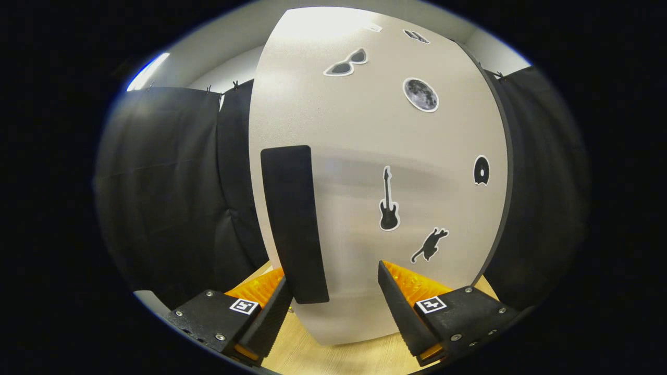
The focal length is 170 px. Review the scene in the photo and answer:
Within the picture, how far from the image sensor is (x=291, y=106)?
15.1 centimetres

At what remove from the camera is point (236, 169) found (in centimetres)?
89.8

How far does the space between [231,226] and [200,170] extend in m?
0.466

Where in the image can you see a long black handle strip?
(293, 224)

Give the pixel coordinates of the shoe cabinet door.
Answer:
[365, 157]

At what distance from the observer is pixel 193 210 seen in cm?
72.8

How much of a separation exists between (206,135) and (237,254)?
0.945m

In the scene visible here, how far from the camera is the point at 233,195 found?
36.67 inches

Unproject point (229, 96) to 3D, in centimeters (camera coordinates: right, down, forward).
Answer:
(-78.1, -80.3, 82.0)

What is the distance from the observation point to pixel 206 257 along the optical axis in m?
0.769

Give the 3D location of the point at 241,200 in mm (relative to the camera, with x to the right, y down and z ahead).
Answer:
(-601, 45, 935)

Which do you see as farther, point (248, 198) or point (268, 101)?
point (248, 198)

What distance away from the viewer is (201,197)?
80.0cm

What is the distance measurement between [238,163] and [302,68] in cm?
93.8

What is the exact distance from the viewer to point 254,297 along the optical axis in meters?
0.081

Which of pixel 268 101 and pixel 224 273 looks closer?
pixel 268 101

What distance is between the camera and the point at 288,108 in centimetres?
15.1

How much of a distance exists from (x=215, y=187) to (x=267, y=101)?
1048mm
